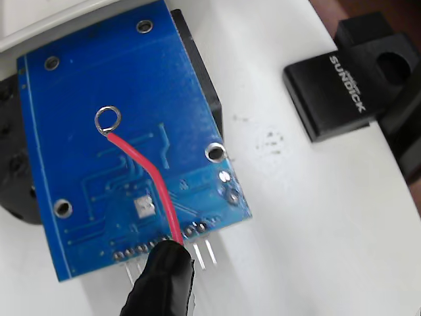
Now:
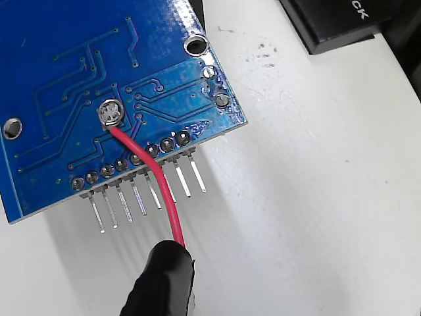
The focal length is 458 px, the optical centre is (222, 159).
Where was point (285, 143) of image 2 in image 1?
[284, 219]
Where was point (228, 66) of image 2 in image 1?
[241, 153]
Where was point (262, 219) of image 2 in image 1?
[261, 281]
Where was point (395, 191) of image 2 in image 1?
[375, 262]
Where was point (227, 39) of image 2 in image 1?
[242, 127]
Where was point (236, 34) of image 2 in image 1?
[249, 123]
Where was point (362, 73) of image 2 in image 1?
[356, 159]
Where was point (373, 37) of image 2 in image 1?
[369, 125]
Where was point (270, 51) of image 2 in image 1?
[277, 139]
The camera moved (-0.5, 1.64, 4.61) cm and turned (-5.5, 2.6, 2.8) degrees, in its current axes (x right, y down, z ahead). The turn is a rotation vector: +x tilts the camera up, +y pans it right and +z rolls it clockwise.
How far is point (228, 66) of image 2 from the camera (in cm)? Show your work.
Same point in image 1: (241, 153)
Lens distortion: small
Without the rotation = (241, 153) rotated by (5.5, -2.6, -2.8) degrees = (219, 108)
Parallax in y = 108 - 66 = 42 px
Pixels from centre = 108 - 159 = -51 px
Depth = (focal length * move down - pixels from centre * move ahead) / parallax = (458 * 1.64 - (-51) * 4.61) / 42 = (751.12 - (-235.11)) / 42 = 986.23 / 42 = 23.5 cm
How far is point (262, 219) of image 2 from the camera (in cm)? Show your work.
Same point in image 1: (261, 281)
Lens distortion: too large to triangulate
Estimated depth ≈ 21.0 cm
